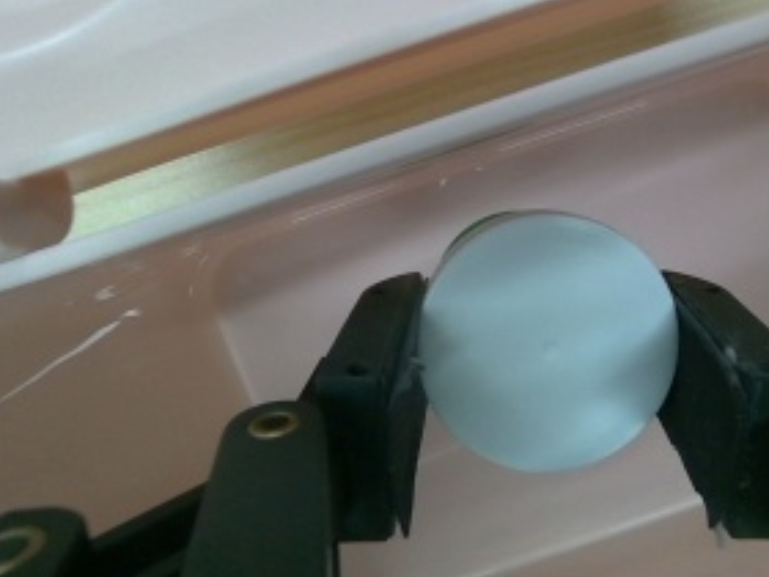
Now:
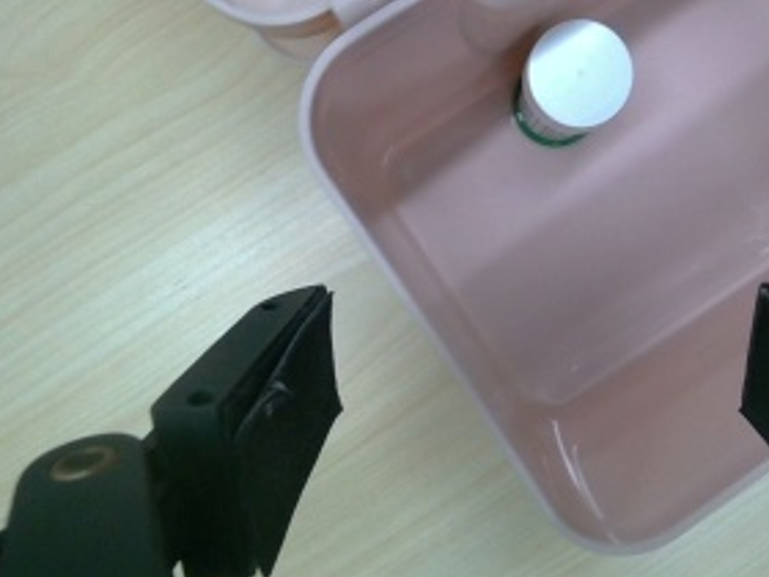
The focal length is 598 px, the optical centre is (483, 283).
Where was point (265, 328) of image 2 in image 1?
on the gripper
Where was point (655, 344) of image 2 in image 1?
[519, 563]
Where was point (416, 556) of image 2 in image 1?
out of view
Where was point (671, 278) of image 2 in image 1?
[564, 490]
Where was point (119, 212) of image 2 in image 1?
out of view
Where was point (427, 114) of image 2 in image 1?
[288, 206]
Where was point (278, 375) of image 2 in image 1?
on the gripper
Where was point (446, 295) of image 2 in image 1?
hidden
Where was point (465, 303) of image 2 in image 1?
hidden
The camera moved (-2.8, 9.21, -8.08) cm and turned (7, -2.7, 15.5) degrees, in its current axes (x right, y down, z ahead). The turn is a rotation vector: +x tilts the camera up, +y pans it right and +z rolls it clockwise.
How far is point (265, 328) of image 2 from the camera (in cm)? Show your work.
Match in image 1: it moves with the camera, so can't triangulate
Estimated depth ≈ 8.3 cm
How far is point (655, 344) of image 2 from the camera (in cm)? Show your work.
Match in image 1: (519, 563)
Lens distortion: small
Without the rotation = (519, 563) rotated by (-7, 2.7, -15.5) degrees = (640, 634)
Disparity in y = 634 − 344 = 290 px
Pixels from centre = 634 − 283 = 351 px
Depth = (focal length × move down − pixels from centre × move ahead) / disparity = (598 × 9.21 − 351 × (-8.08)) / 290 = (5507.58 − (-2836.08)) / 290 = 8343.66 / 290 = 28.8 cm
